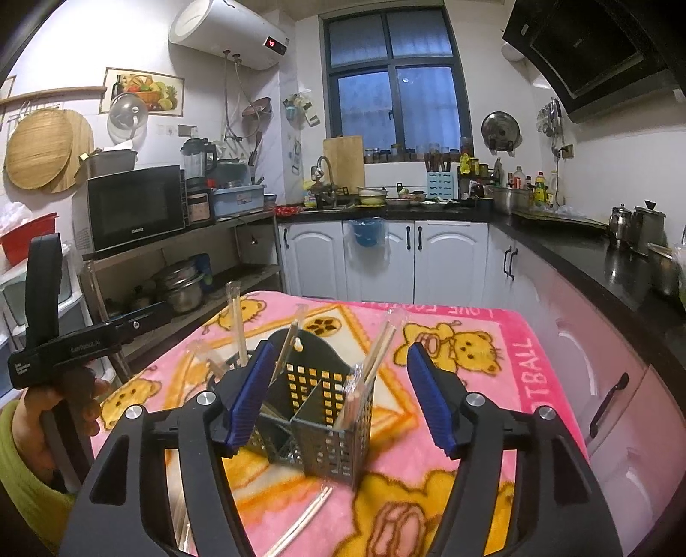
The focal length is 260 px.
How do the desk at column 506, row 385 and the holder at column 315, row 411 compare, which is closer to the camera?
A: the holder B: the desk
A
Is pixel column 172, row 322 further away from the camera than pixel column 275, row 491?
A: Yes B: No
A
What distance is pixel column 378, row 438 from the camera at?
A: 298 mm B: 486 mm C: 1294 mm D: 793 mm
A
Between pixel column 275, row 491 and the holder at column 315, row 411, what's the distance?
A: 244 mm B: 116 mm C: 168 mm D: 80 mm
B
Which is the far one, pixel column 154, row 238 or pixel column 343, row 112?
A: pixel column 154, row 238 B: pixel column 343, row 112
B
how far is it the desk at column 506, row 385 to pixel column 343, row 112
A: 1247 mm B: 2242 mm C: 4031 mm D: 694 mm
B
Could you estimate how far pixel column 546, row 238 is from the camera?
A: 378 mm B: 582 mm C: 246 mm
B
